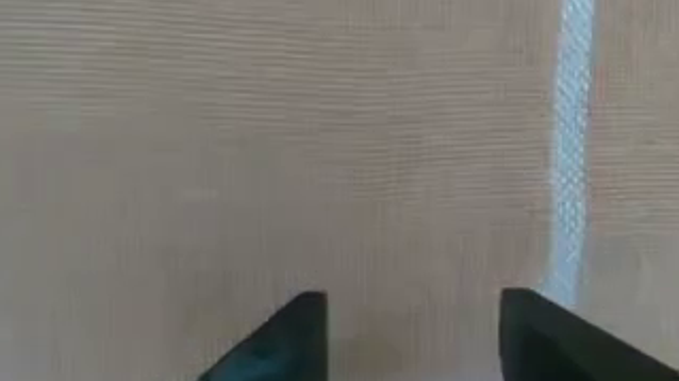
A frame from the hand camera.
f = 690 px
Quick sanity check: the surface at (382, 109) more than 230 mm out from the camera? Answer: nope
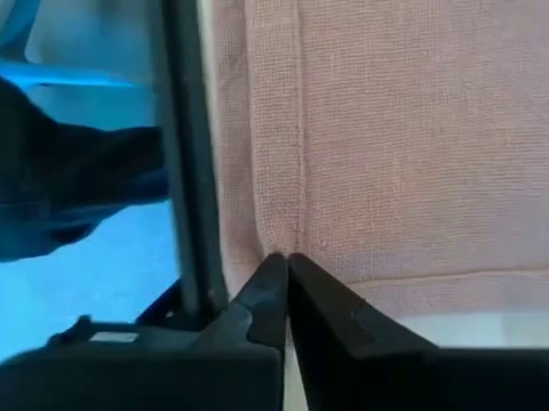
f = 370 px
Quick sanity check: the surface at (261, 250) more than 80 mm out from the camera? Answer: yep
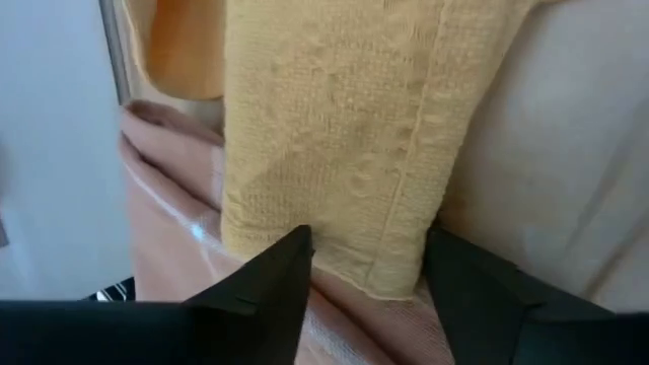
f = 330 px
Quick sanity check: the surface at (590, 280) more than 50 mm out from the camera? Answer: yep
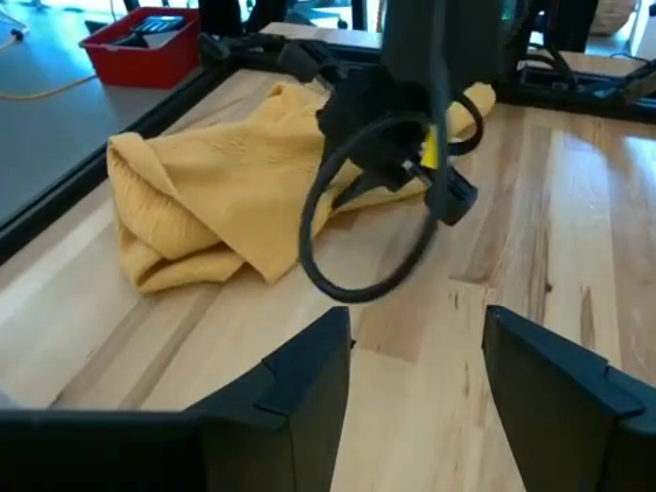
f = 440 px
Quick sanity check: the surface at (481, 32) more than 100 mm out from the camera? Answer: yep
